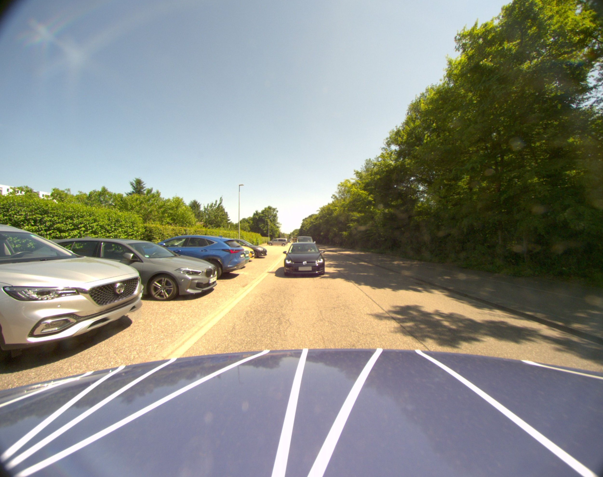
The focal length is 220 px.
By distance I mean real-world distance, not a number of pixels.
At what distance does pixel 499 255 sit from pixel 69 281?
16.3 metres

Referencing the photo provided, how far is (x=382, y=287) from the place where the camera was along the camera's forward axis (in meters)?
8.30

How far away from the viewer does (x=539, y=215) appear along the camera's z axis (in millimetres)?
8628

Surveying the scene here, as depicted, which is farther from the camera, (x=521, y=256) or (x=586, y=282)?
(x=521, y=256)

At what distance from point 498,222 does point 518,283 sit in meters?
2.66

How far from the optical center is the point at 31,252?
12.3ft

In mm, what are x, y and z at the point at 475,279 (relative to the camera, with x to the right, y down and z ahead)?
(8036, 1869, 9907)

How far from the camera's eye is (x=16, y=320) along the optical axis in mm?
2376

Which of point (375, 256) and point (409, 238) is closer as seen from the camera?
point (409, 238)

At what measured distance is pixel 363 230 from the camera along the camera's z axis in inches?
1317

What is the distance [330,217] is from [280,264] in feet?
128

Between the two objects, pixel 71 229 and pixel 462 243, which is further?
pixel 462 243

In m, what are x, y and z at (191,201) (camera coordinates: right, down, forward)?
(-33.57, -11.21, 68.10)

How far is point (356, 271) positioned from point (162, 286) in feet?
32.4

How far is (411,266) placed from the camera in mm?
14662

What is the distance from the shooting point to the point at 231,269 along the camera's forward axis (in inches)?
327

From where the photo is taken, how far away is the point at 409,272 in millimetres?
11945

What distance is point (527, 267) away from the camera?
886 centimetres

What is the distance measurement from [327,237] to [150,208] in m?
56.8

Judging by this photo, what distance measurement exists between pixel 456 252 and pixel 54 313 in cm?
1802

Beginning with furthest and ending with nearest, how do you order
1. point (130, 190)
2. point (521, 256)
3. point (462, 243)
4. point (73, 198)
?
point (130, 190), point (73, 198), point (462, 243), point (521, 256)

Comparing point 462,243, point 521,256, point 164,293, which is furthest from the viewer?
point 462,243

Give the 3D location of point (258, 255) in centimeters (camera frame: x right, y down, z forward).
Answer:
(-328, 134, 1720)
